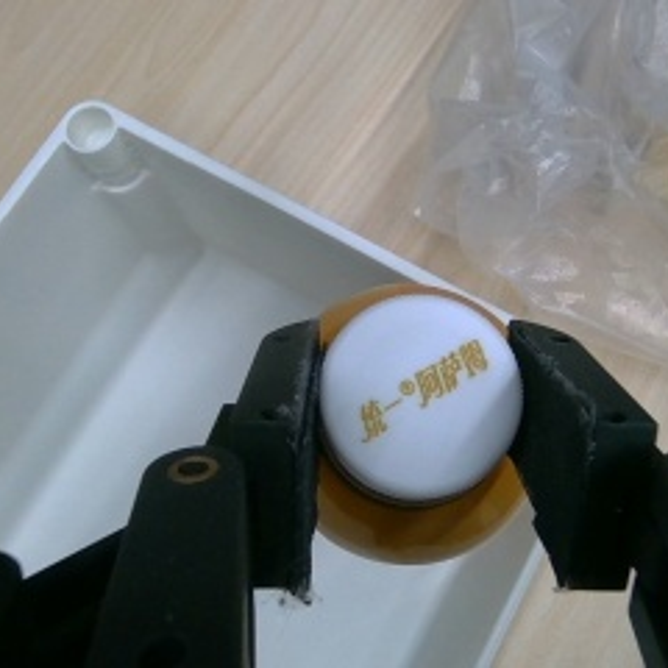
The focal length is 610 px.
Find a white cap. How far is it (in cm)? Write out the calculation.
Position in the image: (421, 382)
Edges: (421, 296), (421, 502)
Size in the image = 502 − 296 = 206 px
Actual size ≈ 3.2 cm
Depth = focal length × actual size / size in the image = 610 × 3.2 / 206 = 9.5 cm
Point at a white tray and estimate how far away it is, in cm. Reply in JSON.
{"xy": [59, 368], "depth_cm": 25.1}
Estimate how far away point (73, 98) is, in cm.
29.2
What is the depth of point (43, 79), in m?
0.295
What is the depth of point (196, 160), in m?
0.194
